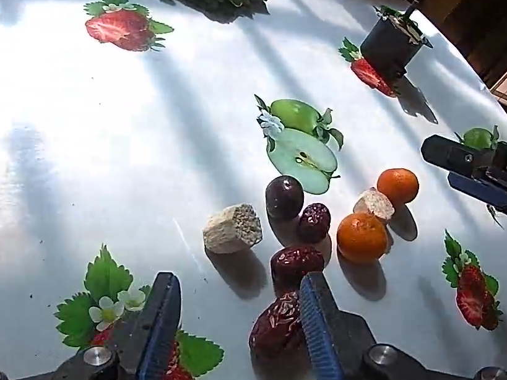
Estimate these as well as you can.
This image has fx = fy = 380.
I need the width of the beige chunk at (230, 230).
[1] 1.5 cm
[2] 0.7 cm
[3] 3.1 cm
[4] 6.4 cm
[3] 3.1 cm

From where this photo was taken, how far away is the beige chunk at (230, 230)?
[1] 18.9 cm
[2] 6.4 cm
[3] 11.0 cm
[1] 18.9 cm

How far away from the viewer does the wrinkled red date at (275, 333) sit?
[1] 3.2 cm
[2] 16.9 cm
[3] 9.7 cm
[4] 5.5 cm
[2] 16.9 cm

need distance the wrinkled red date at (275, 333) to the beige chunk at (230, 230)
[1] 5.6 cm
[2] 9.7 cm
[1] 5.6 cm

